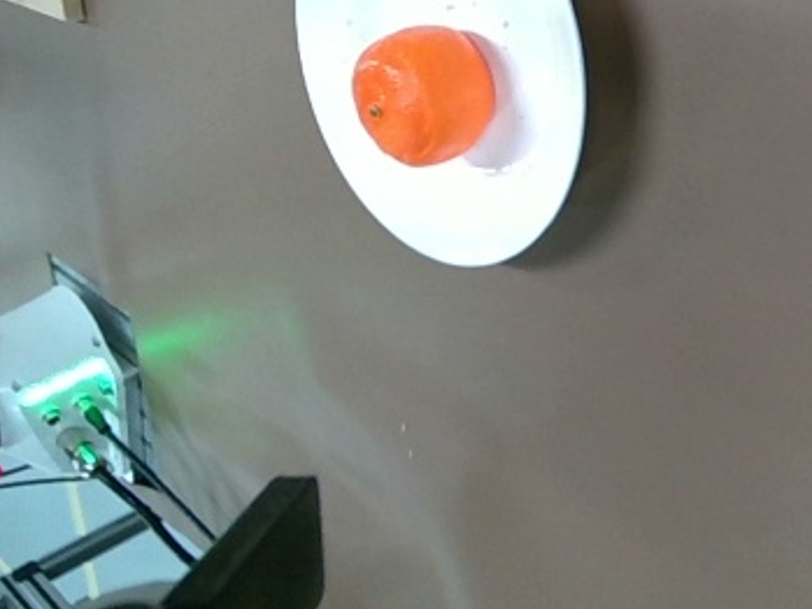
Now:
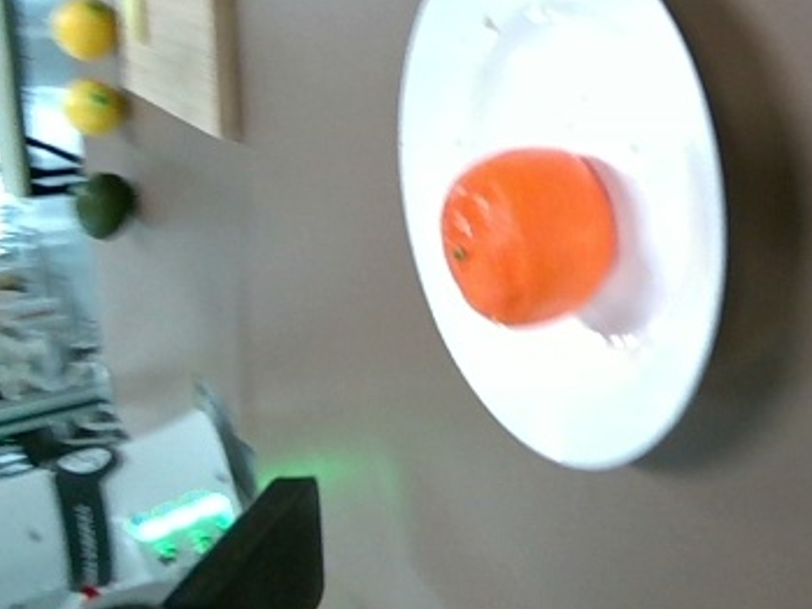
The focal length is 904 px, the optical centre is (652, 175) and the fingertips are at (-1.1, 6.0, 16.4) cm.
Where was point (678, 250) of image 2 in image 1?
[545, 100]
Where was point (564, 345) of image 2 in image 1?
[455, 177]
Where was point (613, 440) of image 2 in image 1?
[502, 242]
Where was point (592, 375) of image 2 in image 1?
[479, 198]
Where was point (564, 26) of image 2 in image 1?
out of view
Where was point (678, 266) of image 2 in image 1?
[545, 112]
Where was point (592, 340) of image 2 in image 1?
[475, 173]
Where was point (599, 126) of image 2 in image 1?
[475, 8]
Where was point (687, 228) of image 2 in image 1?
[553, 84]
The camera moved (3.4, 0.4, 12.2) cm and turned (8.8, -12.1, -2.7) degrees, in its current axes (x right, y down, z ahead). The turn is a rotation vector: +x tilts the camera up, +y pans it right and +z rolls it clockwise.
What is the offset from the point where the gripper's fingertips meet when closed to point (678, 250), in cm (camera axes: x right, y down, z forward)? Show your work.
Match in image 1: (545, 100)
Lens distortion: small
Corrected for the turn = (545, 100) rotated by (-8.8, 12.1, 2.7) degrees = (737, 239)
Shift in x = 737 - 678 = 59 px
Pixels from centre = 737 - 652 = 85 px
Depth = (focal length × move right - pixels from centre × move ahead) / shift = (904 × 3.4 - 85 × 12.2) / 59 = (3073.6 - 1037) / 59 = 2036.6 / 59 = 34.5 cm
Right of the camera = (x - centre x) × depth / focal length = (678 - 652) × 34.5 / 904 = 1.0 cm
Down from the camera = (y - centre y) × depth / focal length = (250 - 175) × 34.5 / 904 = 2.9 cm
Offset = (right, down, depth) - fingertips = (1.0, 2.9, 34.5) - (-1.1, 6.0, 16.4) = (2.1, -3.1, 18.1) cm
Would the fingertips close on that exact spot? no
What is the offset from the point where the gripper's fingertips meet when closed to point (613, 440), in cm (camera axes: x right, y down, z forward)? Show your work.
Match in image 1: (502, 242)
Lens distortion: small
Corrected for the turn = (502, 242) rotated by (-8.8, 12.1, 2.7) degrees = (687, 380)
Shift in x = 687 - 613 = 74 px
Pixels from centre = 687 - 652 = 35 px
Depth = (focal length × move right - pixels from centre × move ahead) / shift = (904 × 3.4 - 35 × 12.2) / 74 = (3073.6 - 427) / 74 = 2646.6 / 74 = 35.8 cm
Right of the camera = (x - centre x) × depth / focal length = (613 - 652) × 35.8 / 904 = -1.5 cm
Down from the camera = (y - centre y) × depth / focal length = (440 - 175) × 35.8 / 904 = 10.5 cm
Offset = (right, down, depth) - fingertips = (-1.5, 10.5, 35.8) - (-1.1, 6.0, 16.4) = (-0.4, 4.5, 19.4) cm
Would the fingertips close on that exact spot? no
